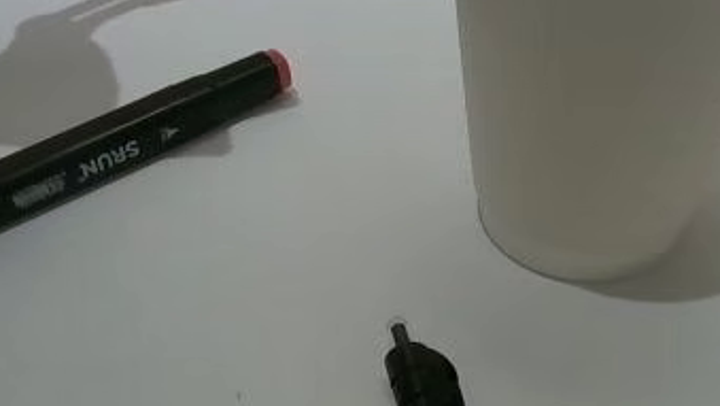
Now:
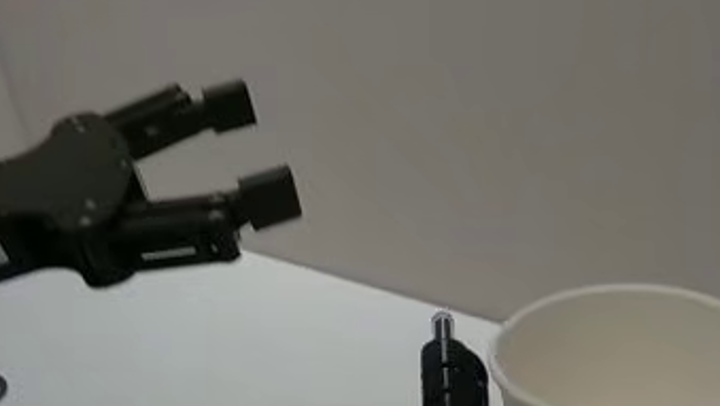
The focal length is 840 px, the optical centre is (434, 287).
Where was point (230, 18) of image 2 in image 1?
out of view
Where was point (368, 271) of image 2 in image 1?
out of view
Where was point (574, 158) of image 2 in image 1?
out of view
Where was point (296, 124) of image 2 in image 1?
out of view
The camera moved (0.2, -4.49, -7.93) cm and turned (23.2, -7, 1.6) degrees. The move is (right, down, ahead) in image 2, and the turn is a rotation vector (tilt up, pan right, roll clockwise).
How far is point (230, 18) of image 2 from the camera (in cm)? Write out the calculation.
In image 1: out of view, so can't triangulate
Depth ≈ 57.5 cm
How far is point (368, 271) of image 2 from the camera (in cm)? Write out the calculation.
In image 1: out of view, so can't triangulate
Depth ≈ 59.3 cm
